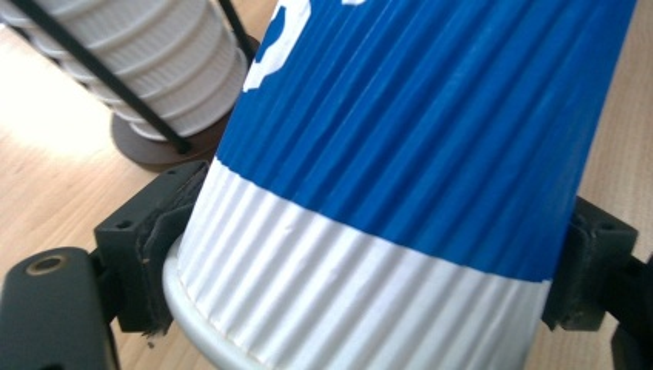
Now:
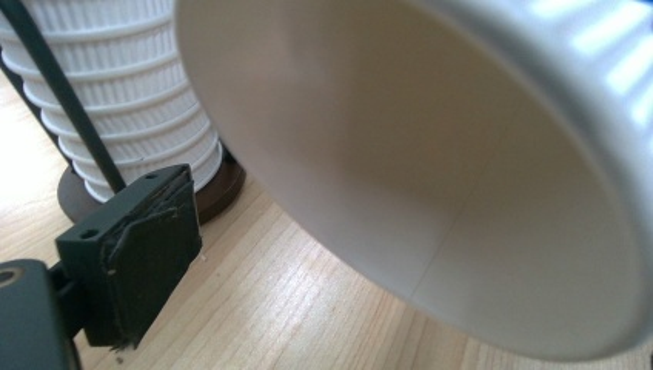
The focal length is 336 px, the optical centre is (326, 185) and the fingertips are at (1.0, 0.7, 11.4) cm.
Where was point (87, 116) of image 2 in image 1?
[94, 56]
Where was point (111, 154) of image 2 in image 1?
[134, 90]
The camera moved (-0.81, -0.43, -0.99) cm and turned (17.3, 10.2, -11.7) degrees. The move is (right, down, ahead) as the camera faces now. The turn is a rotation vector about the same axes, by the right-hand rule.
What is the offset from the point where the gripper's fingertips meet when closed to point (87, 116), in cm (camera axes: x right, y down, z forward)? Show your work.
In image 1: (94, 56)
Lens distortion: small
Without the rotation = (94, 56) rotated by (-17.3, -10.2, 11.7) degrees = (45, 102)
Disparity in x = 45 - 87 = -42 px
Pixels from centre = 45 - 326 = -281 px
Depth = (focal length × move right - pixels from centre × move ahead) / disparity = (336 × (-0.81) - (-281) × (-0.99)) / (-42) = (-272.16 - 278.19) / (-42) = -550.35 / (-42) = 13.1 cm
Right of the camera ≈ -9.5 cm
Down from the camera ≈ -2.7 cm
Offset = (right, down, depth) - fingertips = (-9.5, -2.7, 13.1) - (1.0, 0.7, 11.4) = (-10.5, -3.4, 1.7) cm
Would closing now pinch that exact spot? no
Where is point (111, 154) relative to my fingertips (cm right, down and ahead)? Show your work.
In image 1: (134, 90)
Lens distortion: small
Without the rotation = (134, 90) rotated by (-17.3, -10.2, 11.7) degrees = (75, 143)
Disparity in x = 75 - 111 = -36 px
Pixels from centre = 75 - 326 = -251 px
Depth = (focal length × move right - pixels from centre × move ahead) / disparity = (336 × (-0.81) - (-251) × (-0.99)) / (-36) = (-272.16 - 248.49) / (-36) = -520.65 / (-36) = 14.5 cm
Right of the camera = (x - centre x) × depth / focal length = (111 - 326) × 14.5 / 336 = -9.3 cm
Down from the camera = (y - centre y) × depth / focal length = (154 - 185) × 14.5 / 336 = -1.3 cm
Offset = (right, down, depth) - fingertips = (-9.3, -1.3, 14.5) - (1.0, 0.7, 11.4) = (-10.3, -2.0, 3.1) cm
Would closing now pinch that exact spot? no
